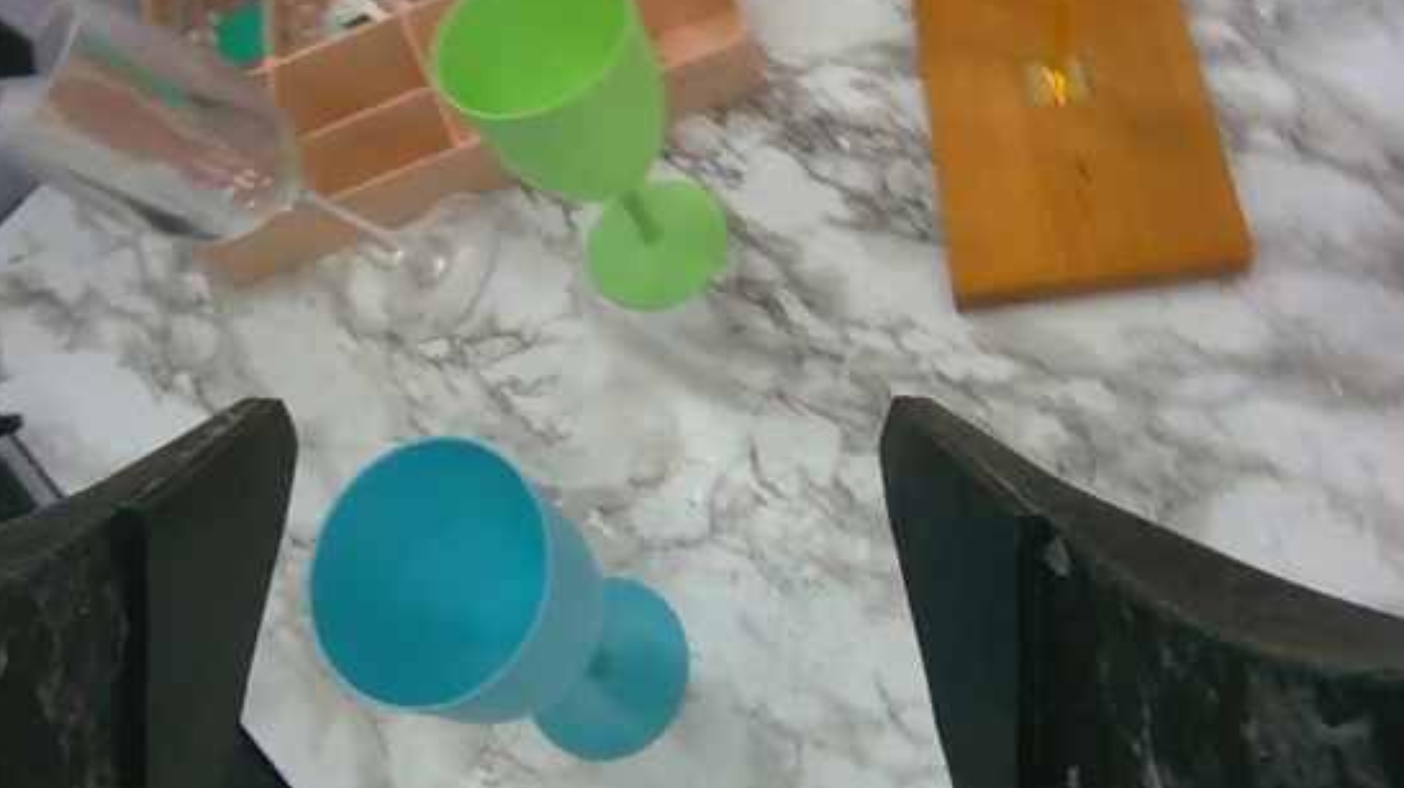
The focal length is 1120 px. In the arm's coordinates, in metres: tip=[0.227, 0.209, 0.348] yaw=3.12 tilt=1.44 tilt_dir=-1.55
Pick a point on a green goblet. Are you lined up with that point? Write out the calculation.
Green goblet: pixel (545, 52)
Spot straight below the gripper: (882, 777)
Offset right in the image ≈ -0.092 m
Offset up in the image ≈ 0.273 m
Image right, in the arm's axes = (cos(yaw), sin(yaw)) = (cos(3.12), sin(3.12)) = (-1.000, 0.022)
Image up, in the arm's axes = (-sin(yaw), cos(yaw)) = (-0.022, -1.000)
Move = offset right · image right + offset up · image up = -0.092 · (-1.000, 0.022) + 0.273 · (-0.022, -1.000) = (0.086, -0.275) m
Target = tip + move = (0.227, 0.209) + (0.086, -0.275) = (0.313, -0.066) m
Distance to move = √(0.086² + (-0.275)²) = 0.288 m
Lined up (within 0.02 m)? 0.288 ≥ 0.02, so no
